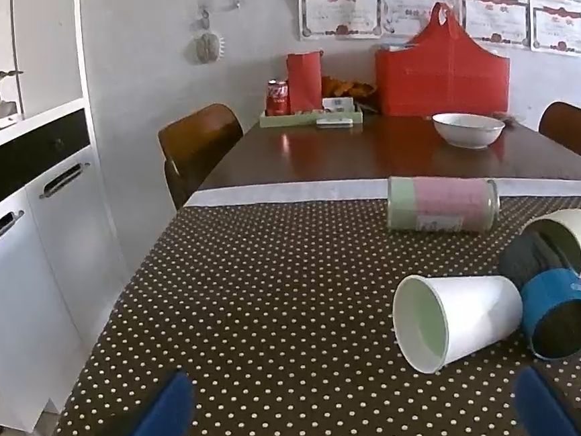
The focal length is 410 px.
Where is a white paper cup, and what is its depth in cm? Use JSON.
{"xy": [453, 320], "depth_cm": 27.5}
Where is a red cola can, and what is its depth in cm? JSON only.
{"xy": [277, 96], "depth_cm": 117.1}
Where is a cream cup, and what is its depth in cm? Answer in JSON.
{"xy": [567, 238], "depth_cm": 35.9}
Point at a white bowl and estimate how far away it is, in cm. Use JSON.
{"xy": [468, 129], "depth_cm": 85.0}
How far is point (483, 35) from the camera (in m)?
1.277
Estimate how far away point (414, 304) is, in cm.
32.3
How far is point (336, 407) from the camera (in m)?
0.283
